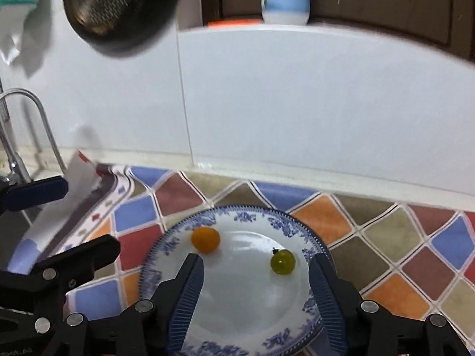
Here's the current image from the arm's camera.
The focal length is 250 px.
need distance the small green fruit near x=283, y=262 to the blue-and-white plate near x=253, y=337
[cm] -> The distance is about 8.9 cm.
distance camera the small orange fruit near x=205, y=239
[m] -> Maybe 0.290 m.
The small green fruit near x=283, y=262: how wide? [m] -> Probably around 0.029 m.
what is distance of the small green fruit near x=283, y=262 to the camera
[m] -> It's roughly 0.262 m from the lens.
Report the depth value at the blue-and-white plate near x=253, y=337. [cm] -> The blue-and-white plate near x=253, y=337 sits about 20.7 cm away.
